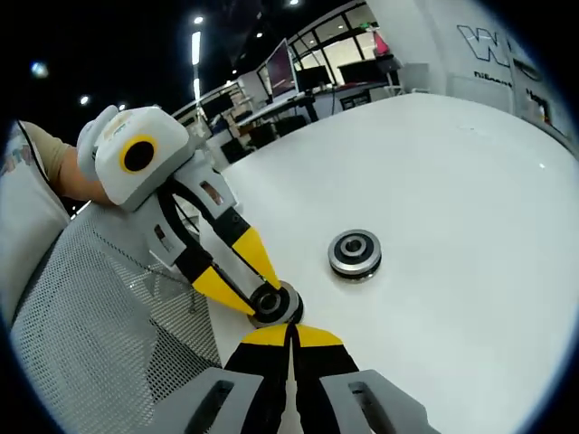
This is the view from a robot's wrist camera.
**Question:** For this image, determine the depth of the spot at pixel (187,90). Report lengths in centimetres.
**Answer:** Around 301.5 centimetres.

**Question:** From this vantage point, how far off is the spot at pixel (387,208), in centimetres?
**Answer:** Roughly 18.2 centimetres from the viewpoint.

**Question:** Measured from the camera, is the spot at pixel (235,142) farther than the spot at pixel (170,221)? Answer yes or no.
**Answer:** yes

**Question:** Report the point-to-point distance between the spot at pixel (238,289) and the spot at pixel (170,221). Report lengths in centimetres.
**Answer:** They're about 7.6 centimetres apart.

